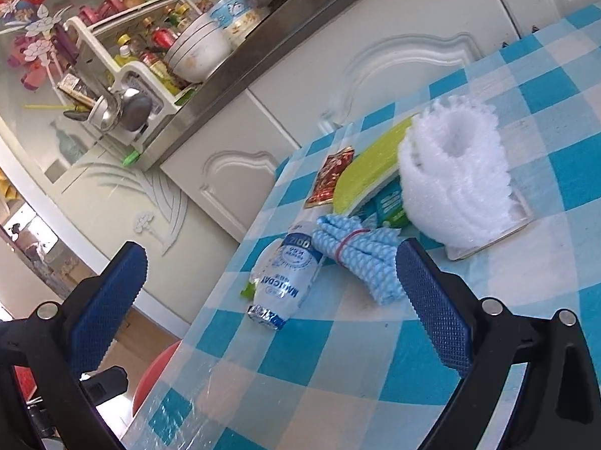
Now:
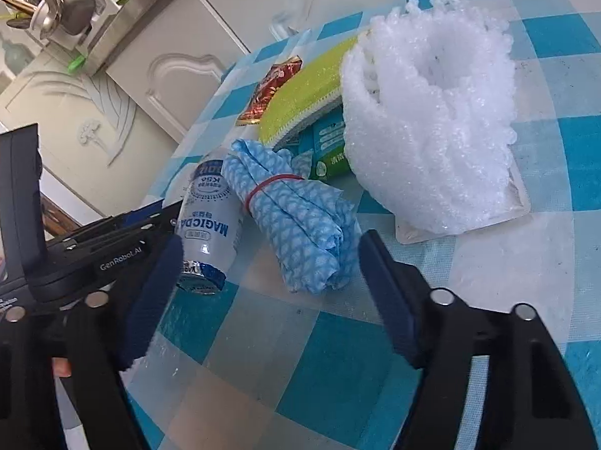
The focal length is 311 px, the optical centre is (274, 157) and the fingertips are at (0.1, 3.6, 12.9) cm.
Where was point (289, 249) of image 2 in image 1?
[373, 273]
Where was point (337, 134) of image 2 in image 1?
[395, 200]
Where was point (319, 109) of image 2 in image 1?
[380, 184]
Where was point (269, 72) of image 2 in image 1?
[327, 162]
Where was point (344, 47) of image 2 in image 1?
[393, 137]
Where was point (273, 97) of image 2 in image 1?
[338, 181]
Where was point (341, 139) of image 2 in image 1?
[399, 201]
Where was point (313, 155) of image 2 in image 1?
[377, 216]
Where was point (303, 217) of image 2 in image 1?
[378, 251]
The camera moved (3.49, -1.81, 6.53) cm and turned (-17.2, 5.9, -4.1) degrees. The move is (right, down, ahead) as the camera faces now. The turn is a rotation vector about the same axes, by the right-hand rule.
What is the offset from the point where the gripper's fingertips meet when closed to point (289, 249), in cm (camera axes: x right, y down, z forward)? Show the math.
Match in image 1: (373, 273)
Lens distortion: too large to triangulate
Depth by eye ≈ 12.8 cm
Right of the camera = (x − centre x) × depth / focal length = (289 − 274) × 12.8 / 311 = 0.6 cm
Down from the camera = (y − centre y) × depth / focal length = (249 − 157) × 12.8 / 311 = 3.8 cm
From the fingertips = (right, down, depth) − fingertips = (0.6, 3.8, 12.8) − (0.1, 3.6, 12.9) = (0.5, 0.2, -0.1) cm
Between the fingers? yes
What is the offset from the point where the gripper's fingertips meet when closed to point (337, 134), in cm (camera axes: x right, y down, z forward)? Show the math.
Match in image 1: (395, 200)
Lens distortion: too large to triangulate
Depth by eye ≈ 18.7 cm
Right of the camera = (x − centre x) × depth / focal length = (337 − 274) × 18.7 / 311 = 3.8 cm
Down from the camera = (y − centre y) × depth / focal length = (134 − 157) × 18.7 / 311 = -1.4 cm
From the fingertips = (right, down, depth) − fingertips = (3.8, -1.4, 18.7) − (0.1, 3.6, 12.9) = (3.7, -5.0, 5.8) cm
Between the fingers? no
